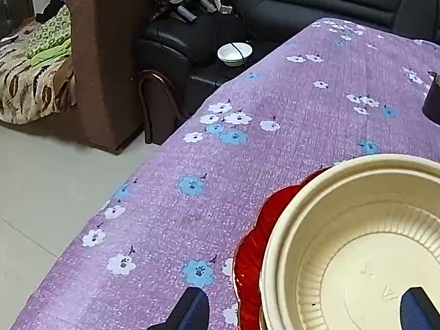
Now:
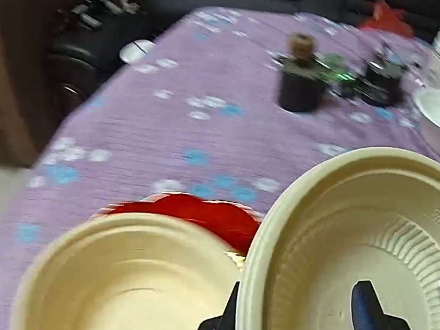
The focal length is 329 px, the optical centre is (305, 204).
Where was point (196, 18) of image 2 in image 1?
[326, 25]
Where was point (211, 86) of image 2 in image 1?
[362, 86]
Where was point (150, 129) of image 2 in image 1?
[316, 112]
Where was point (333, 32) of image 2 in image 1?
out of view
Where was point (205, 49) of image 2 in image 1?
[345, 54]
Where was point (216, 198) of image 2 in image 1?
hidden
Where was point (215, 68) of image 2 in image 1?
[361, 72]
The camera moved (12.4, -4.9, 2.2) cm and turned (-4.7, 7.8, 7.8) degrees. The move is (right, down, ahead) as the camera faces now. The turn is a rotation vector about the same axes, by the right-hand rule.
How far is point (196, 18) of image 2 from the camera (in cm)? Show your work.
In image 1: (326, 25)
Lens distortion: too large to triangulate
Depth by eye ~ 55.5 cm
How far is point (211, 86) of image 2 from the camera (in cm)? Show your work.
In image 1: (362, 86)
Lens distortion: too large to triangulate
Depth by eye ~ 41.3 cm
